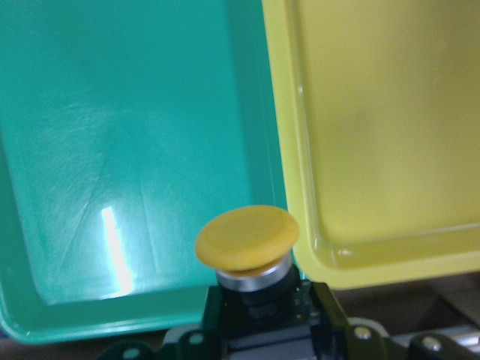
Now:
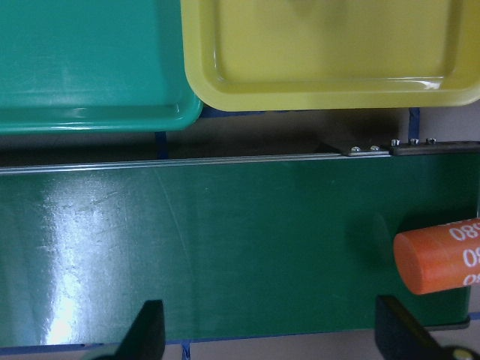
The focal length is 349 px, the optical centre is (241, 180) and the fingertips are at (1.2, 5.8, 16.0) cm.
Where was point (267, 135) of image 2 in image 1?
[378, 293]
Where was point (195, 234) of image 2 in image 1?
out of view
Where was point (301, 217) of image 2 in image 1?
out of view
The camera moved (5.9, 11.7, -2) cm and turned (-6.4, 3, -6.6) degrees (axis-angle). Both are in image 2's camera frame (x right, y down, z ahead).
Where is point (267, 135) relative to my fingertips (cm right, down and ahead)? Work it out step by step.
Same point in image 1: (378, 293)
Lens distortion: small
Without the rotation = (378, 293) rotated by (6.4, -3, 6.6) degrees = (343, 263)
Parallax in y = 263 − 135 = 128 px
Pixels from centre = 263 − 180 = 83 px
Depth = (focal length × move down − pixels from centre × move ahead) / parallax = (349 × 11.7 − 83 × (-2)) / 128 = (4083.3 − (-166)) / 128 = 4249.3 / 128 = 33.2 cm
Right of the camera = (x − centre x) × depth / focal length = (267 − 241) × 33.2 / 349 = 2.5 cm
Down from the camera = (y − centre y) × depth / focal length = (135 − 180) × 33.2 / 349 = -4.3 cm
From the fingertips = (right, down, depth) − fingertips = (2.5, -4.3, 33.2) − (1.2, 5.8, 16.0) = (1.3, -10.1, 17.2) cm
Between the fingers? no
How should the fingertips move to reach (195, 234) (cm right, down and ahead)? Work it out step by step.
Same point in image 1: out of view, so can't triangulate
Depth by eye ≈ 27.3 cm
Right of the camera = (x − centre x) × depth / focal length = (195 − 241) × 27.3 / 349 = -3.6 cm
Down from the camera = (y − centre y) × depth / focal length = (234 − 180) × 27.3 / 349 = 4.2 cm
From the fingertips = (right, down, depth) − fingertips = (-3.6, 4.2, 27.3) − (1.2, 5.8, 16.0) = (-4.8, -1.6, 11.3) cm
Between the fingers? no
